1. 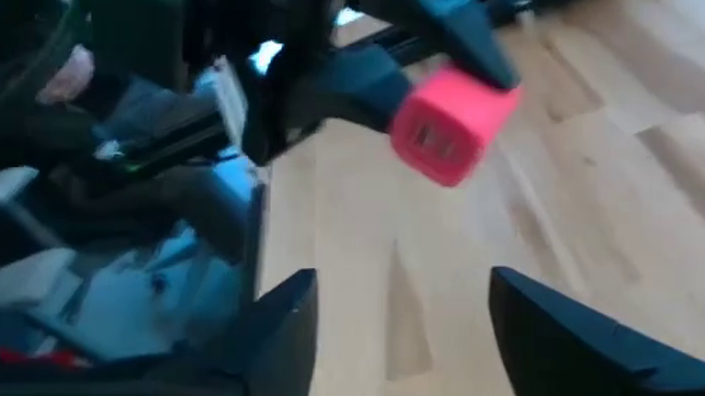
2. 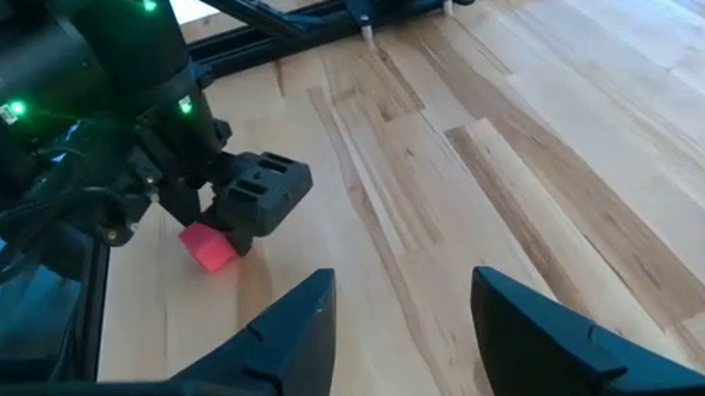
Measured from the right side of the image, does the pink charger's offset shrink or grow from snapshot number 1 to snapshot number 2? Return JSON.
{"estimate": "grow"}
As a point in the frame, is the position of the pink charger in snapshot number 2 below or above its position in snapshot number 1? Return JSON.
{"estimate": "below"}
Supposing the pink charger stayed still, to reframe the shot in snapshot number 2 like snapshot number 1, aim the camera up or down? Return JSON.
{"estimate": "down"}
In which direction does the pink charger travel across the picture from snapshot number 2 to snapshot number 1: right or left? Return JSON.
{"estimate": "right"}
